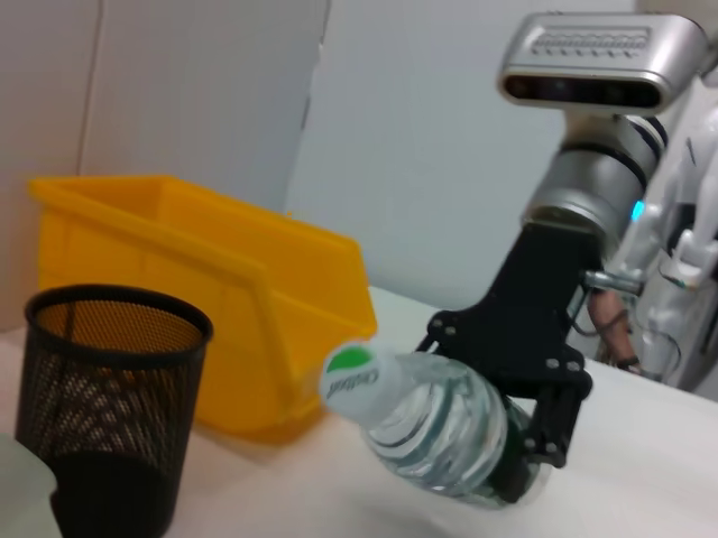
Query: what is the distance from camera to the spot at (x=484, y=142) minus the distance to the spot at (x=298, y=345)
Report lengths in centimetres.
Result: 28.0
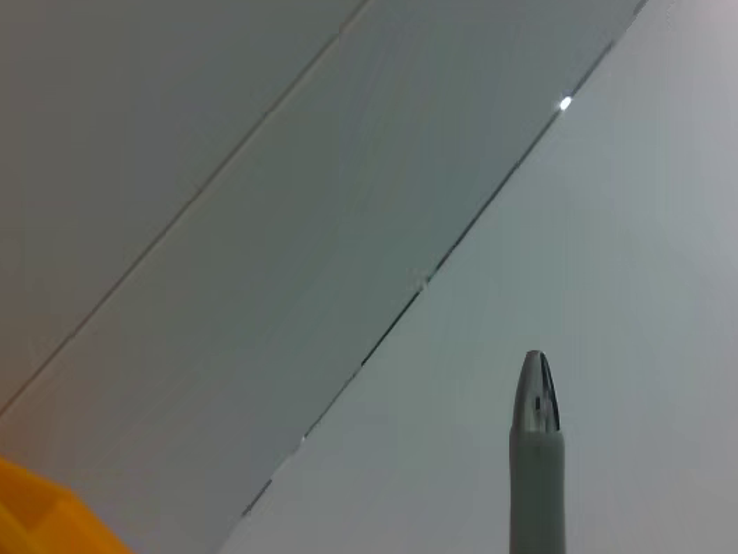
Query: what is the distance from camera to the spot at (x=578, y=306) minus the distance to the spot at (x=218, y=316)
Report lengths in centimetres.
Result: 24.2
